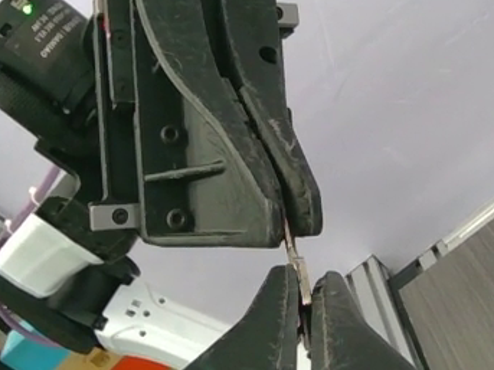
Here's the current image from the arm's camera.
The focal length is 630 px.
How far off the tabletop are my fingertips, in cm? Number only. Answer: 40.0
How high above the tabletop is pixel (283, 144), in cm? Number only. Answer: 41.4
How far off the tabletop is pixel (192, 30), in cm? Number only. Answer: 44.7
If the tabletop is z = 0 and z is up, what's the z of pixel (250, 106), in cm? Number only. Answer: 42.3
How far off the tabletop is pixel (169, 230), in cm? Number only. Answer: 41.0
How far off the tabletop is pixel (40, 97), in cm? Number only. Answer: 46.5
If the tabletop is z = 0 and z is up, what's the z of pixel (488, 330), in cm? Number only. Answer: 0.0
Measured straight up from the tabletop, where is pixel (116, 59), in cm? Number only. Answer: 45.7
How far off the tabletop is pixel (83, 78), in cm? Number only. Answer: 45.7
